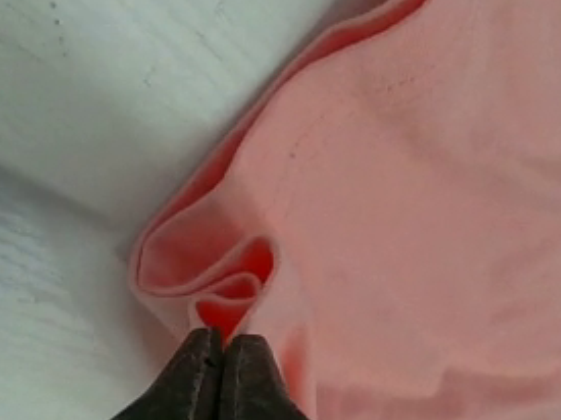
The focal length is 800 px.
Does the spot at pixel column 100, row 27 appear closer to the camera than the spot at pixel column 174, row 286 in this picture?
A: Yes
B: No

A

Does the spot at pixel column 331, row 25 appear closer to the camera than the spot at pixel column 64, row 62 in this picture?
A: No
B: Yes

A

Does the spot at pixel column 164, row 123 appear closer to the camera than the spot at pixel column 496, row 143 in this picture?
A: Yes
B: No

A

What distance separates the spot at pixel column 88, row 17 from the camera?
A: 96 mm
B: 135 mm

B

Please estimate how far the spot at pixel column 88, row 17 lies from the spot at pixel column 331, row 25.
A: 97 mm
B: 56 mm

B

